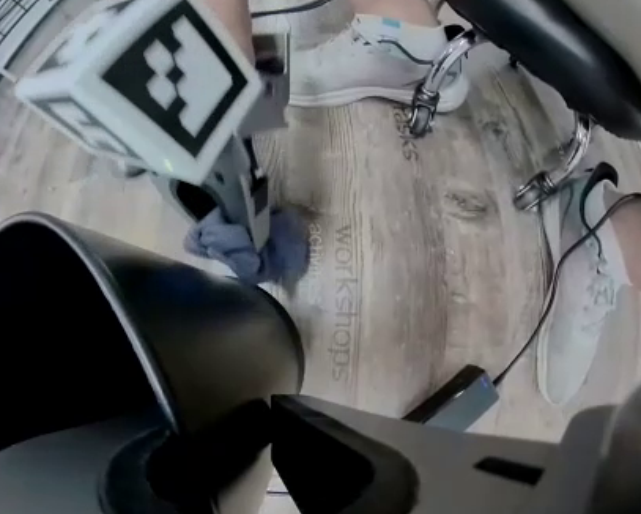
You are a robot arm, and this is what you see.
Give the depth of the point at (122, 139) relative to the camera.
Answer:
6.5 centimeters
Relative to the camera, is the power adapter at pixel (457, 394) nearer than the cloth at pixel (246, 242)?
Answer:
nope
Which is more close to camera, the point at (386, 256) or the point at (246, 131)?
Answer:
the point at (246, 131)
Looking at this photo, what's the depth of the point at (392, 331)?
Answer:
28.6 centimeters
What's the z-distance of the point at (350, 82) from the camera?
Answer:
32.0 centimeters
